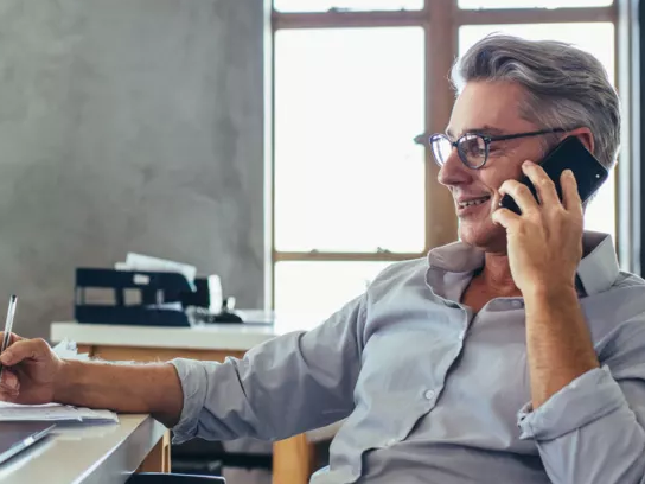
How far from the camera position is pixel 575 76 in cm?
148

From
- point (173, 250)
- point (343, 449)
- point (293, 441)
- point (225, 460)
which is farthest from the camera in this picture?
point (173, 250)

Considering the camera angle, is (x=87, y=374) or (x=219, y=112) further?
(x=219, y=112)

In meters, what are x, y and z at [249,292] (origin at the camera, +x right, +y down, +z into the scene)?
(-0.30, 0.21, 4.41)

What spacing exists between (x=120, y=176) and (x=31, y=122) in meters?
0.44

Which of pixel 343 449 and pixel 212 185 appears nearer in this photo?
pixel 343 449

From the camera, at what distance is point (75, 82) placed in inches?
174

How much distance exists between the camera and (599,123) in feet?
4.93

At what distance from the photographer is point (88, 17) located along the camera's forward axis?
14.5 feet

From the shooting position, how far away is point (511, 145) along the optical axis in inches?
57.8

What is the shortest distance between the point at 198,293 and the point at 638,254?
1.86 metres

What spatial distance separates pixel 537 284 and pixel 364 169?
134 inches

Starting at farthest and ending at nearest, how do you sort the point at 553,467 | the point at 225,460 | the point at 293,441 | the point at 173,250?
the point at 173,250 > the point at 225,460 > the point at 293,441 > the point at 553,467

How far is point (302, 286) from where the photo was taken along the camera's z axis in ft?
15.3

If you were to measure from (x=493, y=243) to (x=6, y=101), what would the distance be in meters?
3.35

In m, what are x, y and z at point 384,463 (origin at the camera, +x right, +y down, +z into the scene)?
(0.08, 0.28, 1.39)

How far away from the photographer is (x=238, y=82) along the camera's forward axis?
444cm

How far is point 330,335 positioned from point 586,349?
0.45 metres

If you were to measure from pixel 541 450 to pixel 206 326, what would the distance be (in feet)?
5.26

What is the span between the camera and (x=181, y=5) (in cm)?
444

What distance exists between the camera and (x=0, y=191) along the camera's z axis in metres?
4.40

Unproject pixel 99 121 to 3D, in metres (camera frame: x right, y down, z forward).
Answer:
(-0.93, -0.50, 4.43)

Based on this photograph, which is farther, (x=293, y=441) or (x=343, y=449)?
(x=293, y=441)
